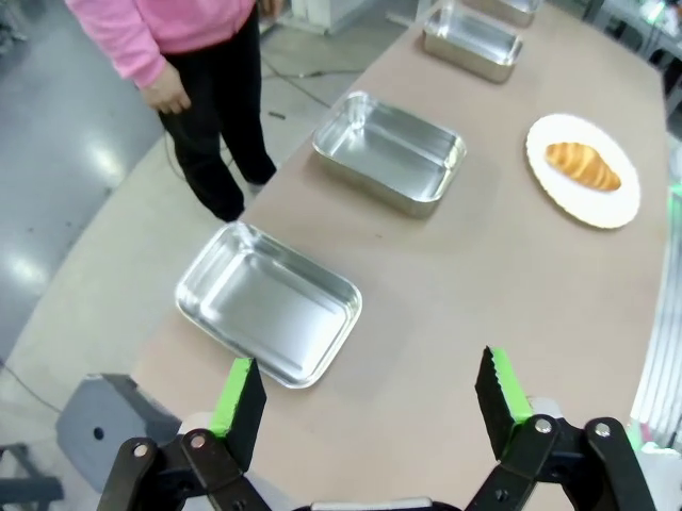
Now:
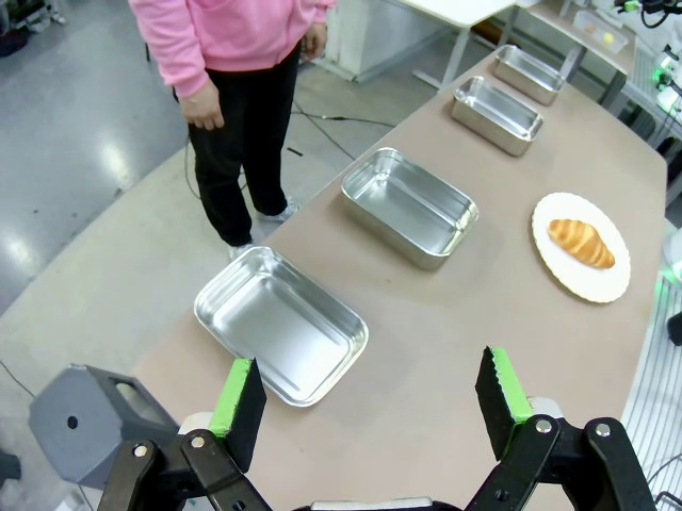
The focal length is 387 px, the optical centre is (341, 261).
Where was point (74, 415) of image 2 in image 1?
[99, 426]
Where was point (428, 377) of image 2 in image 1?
[436, 333]
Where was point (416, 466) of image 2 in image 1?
[435, 431]
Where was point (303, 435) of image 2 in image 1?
[311, 415]
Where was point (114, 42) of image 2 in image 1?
[78, 45]
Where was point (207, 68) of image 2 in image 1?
[162, 52]
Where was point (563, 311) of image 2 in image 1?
[573, 242]
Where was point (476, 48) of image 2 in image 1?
out of view
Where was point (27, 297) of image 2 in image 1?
[38, 315]
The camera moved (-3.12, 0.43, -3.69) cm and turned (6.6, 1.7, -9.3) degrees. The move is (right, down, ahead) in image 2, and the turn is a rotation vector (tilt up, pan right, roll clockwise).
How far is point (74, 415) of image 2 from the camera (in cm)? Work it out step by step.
Same point in image 1: (99, 426)
Lens distortion: too large to triangulate
Estimated depth: about 75.6 cm
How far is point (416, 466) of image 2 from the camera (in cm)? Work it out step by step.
Same point in image 1: (435, 431)
Lens distortion: too large to triangulate
Estimated depth: about 40.8 cm
